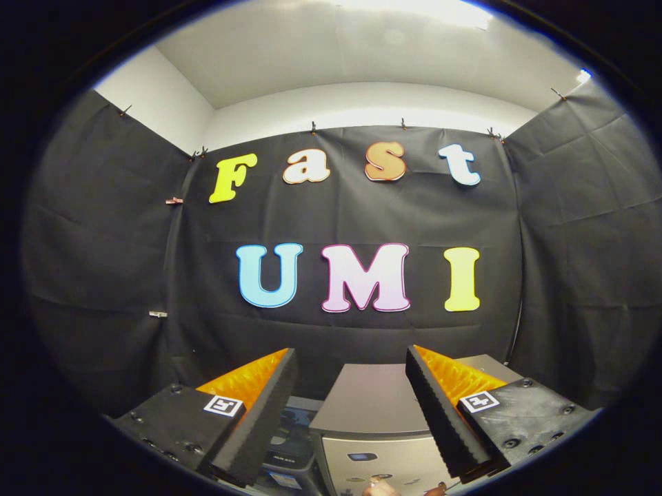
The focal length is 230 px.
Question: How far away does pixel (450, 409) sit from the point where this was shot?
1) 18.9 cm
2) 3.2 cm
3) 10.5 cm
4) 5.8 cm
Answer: 4) 5.8 cm

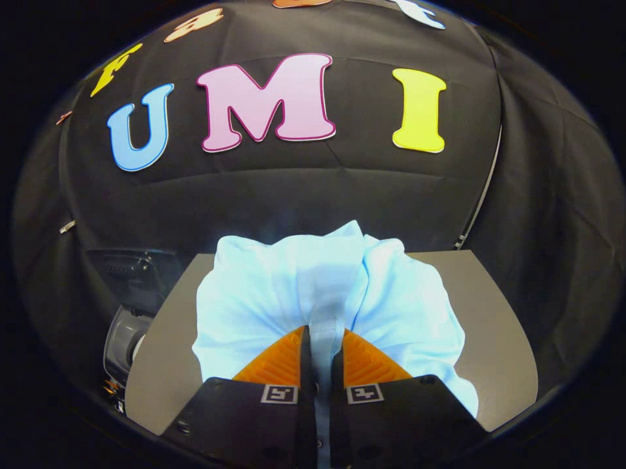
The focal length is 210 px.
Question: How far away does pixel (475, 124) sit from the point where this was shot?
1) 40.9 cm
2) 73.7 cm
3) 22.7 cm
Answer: 1) 40.9 cm

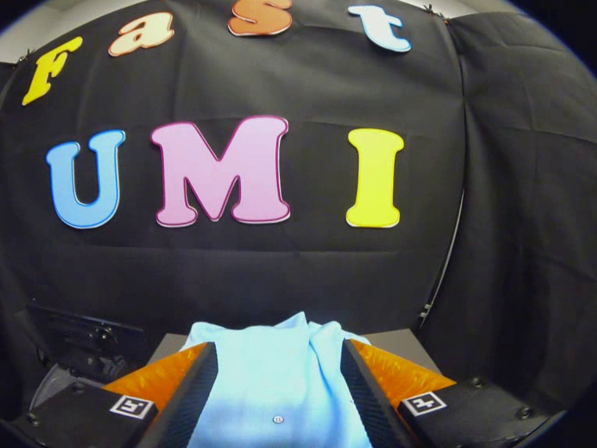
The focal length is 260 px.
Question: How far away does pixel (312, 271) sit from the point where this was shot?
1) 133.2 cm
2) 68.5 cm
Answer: 2) 68.5 cm

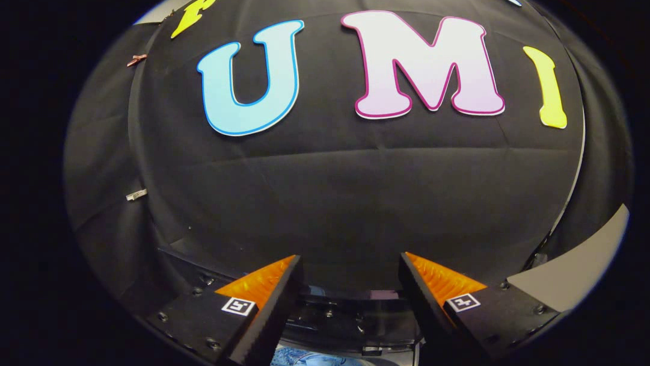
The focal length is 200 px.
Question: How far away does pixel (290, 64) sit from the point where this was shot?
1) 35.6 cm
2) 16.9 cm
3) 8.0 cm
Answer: 1) 35.6 cm

